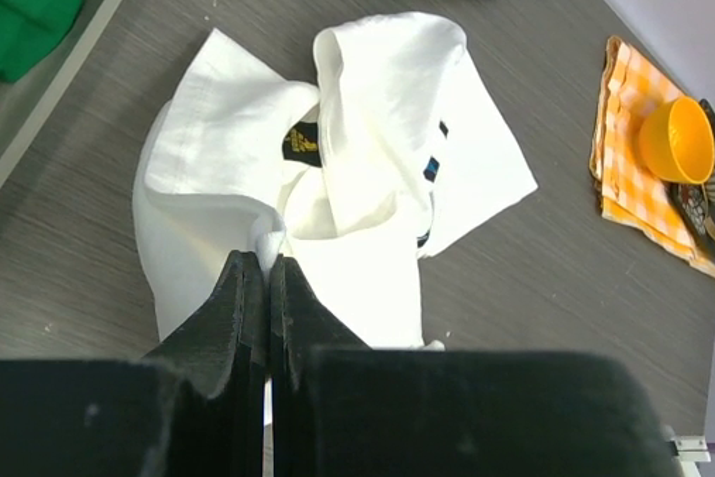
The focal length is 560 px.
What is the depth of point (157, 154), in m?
0.37
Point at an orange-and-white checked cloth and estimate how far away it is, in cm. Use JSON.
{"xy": [635, 86], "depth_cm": 72.0}
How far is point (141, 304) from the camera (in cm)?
38.5
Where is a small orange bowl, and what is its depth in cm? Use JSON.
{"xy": [676, 141], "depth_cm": 71.9}
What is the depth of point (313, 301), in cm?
10.4
